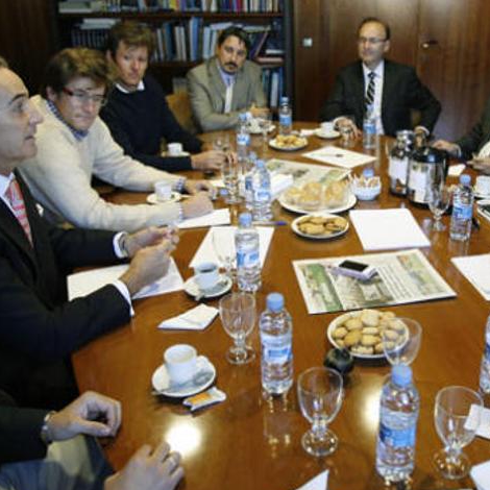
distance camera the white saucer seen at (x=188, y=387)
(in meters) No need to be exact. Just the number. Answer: 1.4
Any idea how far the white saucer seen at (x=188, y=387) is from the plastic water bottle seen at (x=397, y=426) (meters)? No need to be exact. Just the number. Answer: 0.4
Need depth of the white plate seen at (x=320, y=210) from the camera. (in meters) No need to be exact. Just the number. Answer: 2.3
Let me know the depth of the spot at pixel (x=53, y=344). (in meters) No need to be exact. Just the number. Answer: 1.5
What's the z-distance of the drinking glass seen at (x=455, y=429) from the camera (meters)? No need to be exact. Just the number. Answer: 1.2
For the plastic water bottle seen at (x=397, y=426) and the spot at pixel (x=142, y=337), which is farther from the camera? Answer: spot at pixel (x=142, y=337)
